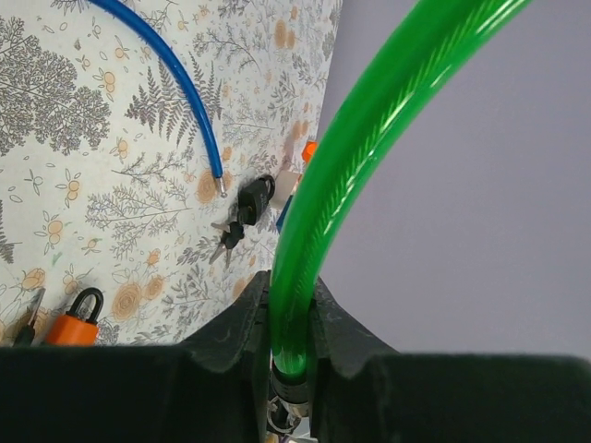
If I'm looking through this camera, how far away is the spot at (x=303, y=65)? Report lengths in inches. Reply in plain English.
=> Approximately 27.4 inches.
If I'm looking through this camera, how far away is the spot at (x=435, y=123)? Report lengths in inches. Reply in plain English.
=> Approximately 30.9 inches.
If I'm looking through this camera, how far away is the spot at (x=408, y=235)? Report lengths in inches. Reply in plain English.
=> Approximately 32.2 inches.
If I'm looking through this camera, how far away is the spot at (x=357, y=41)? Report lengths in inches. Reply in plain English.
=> Approximately 32.6 inches.
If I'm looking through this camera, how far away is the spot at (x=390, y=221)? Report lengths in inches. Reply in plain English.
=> Approximately 32.6 inches.
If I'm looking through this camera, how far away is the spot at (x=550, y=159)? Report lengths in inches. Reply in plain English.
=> Approximately 28.3 inches.
